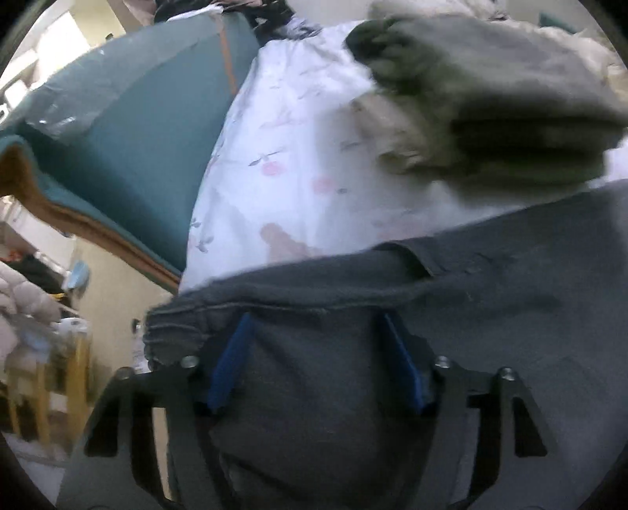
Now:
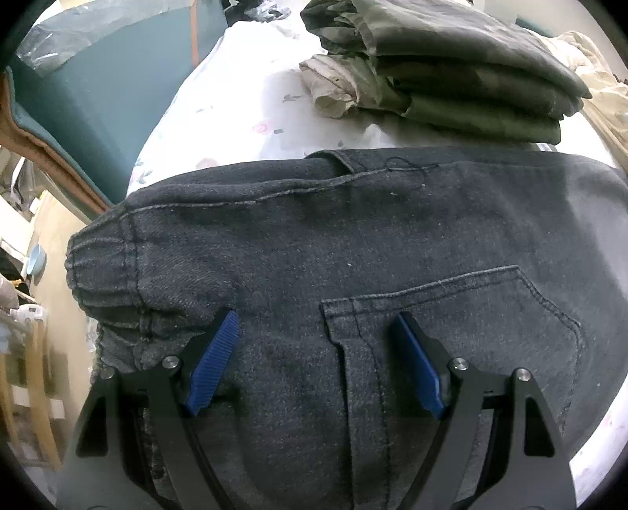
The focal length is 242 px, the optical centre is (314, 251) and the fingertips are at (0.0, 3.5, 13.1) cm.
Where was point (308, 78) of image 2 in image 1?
[365, 122]
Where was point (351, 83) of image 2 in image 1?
[417, 136]
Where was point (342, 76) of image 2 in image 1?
[406, 127]
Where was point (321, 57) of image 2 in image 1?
[375, 96]
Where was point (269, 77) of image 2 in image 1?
[318, 116]
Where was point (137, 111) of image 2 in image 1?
[179, 159]
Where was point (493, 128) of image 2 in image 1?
[550, 177]
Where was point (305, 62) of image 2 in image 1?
[359, 100]
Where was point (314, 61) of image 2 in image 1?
[368, 100]
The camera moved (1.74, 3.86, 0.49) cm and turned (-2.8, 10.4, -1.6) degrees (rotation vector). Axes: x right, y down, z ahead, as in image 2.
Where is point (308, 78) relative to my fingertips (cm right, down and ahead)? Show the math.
Same point in image 1: (365, 122)
Lens distortion: too large to triangulate
Depth ~ 16.7 cm
Right of the camera ~ -0.5 cm
Down from the camera ~ -14.7 cm
Offset = (right, down, depth) - fingertips = (-0.5, -14.7, 16.7) - (0.0, 3.5, 13.1) = (-0.5, -18.2, 3.6) cm
Between the fingers? no
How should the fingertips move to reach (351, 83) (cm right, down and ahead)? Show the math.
Same point in image 1: (417, 136)
Lens distortion: too large to triangulate
Depth ~ 14.5 cm
Right of the camera ~ 2.7 cm
Down from the camera ~ -12.4 cm
Offset = (right, down, depth) - fingertips = (2.7, -12.4, 14.5) - (0.0, 3.5, 13.1) = (2.7, -15.9, 1.4) cm
Between the fingers? no
